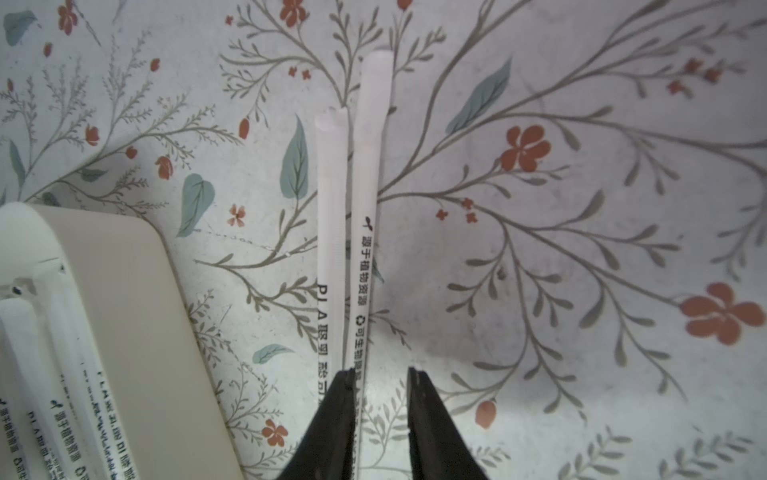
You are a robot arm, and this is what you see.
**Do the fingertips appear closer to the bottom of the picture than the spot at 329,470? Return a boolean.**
False

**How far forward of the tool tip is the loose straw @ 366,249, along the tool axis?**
About 3.5cm

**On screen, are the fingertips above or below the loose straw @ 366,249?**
Below

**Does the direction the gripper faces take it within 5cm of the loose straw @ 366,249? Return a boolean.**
True

